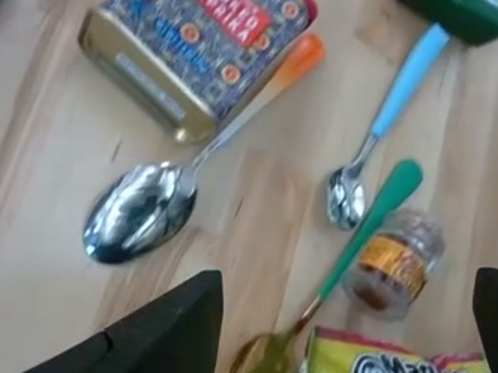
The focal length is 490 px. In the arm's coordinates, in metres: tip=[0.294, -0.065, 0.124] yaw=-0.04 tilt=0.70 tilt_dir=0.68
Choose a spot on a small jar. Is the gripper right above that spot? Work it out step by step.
Small jar: pixel (390, 259)
Where the gripper would land: (170, 268)
Offset right in the picture ~ 0.104 m
Offset up in the picture ~ 0.003 m
Picture right, in the arm's axes = (cos(yaw), sin(yaw)) = (cos(-0.04), sin(-0.04)) = (0.999, -0.040)
Picture up, in the arm's axes = (-sin(yaw), cos(yaw)) = (0.040, 0.999)
Move = offset right * picture right + offset up * picture up = 0.104 * (0.999, -0.040) + 0.003 * (0.040, 0.999) = (0.104, -0.001) m
Goal = tip + move = (0.294, -0.065) + (0.104, -0.001) = (0.398, -0.066) m
Distance to move = sqrt(0.104**2 + (-0.001)**2) = 0.104 m
Lined up (within 0.02 m)? 0.104 >= 0.02, so no
